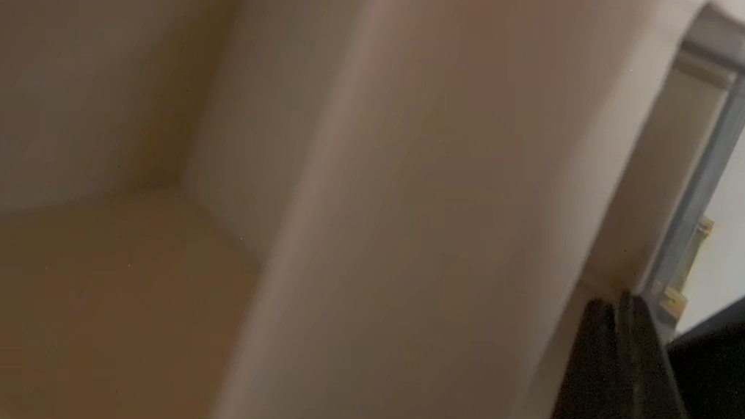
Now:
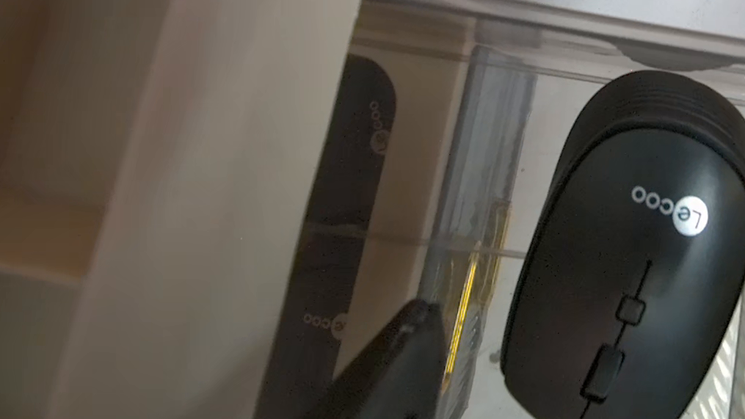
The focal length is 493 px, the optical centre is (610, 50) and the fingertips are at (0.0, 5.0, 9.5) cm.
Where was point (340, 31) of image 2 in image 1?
[628, 108]
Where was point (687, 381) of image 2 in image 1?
out of view
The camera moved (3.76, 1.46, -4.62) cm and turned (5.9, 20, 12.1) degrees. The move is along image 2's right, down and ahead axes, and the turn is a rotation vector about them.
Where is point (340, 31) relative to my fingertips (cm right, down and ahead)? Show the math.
Match in image 1: (628, 108)
Lens distortion: small
Without the rotation = (628, 108) rotated by (-5.9, -20, -12.1) degrees = (469, 178)
Parallax in y = 178 - 31 = 147 px
Pixels from centre = 178 - 50 = 128 px
Depth = (focal length * move down - pixels from centre * move ahead) / parallax = (493 * 1.46 - 128 * (-4.62)) / 147 = (719.78 - (-591.36)) / 147 = 1311.14 / 147 = 8.9 cm
Right of the camera = (x - centre x) * depth / focal length = (340 - 610) * 8.9 / 493 = -4.9 cm
Down from the camera = (y - centre y) * depth / focal length = (31 - 50) * 8.9 / 493 = -0.3 cm
From the fingertips = (right, down, depth) - fingertips = (-4.9, -0.3, 8.9) - (0.0, 5.0, 9.5) = (-4.9, -5.3, -0.6) cm
Between the fingers? no
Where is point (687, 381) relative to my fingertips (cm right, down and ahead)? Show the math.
Match in image 1: out of view, so can't triangulate
Depth by eye ≈ 11.2 cm
Right of the camera ≈ 1.7 cm
Down from the camera ≈ 7.1 cm
From the fingertips = (right, down, depth) - fingertips = (1.7, 7.1, 11.2) - (0.0, 5.0, 9.5) = (1.7, 2.1, 1.7) cm
Between the fingers? no
